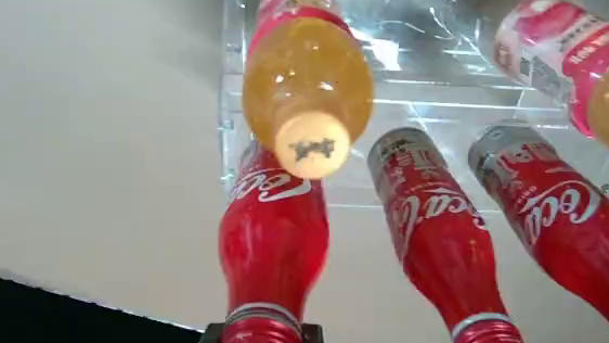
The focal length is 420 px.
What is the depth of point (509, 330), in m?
0.179
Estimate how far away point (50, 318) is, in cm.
61.6
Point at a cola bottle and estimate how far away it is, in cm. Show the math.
Location: (573, 230)
Endpoints: (537, 263), (602, 193)
Apparent size = sqrt((602 - 537)**2 + (263 - 193)**2) = 96 px
Real size ~ 5.1 cm
Distance from the camera = focal length * real size / apparent size = 420 * 5.1 / 96 = 22.3 cm
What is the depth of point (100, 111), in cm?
46.5
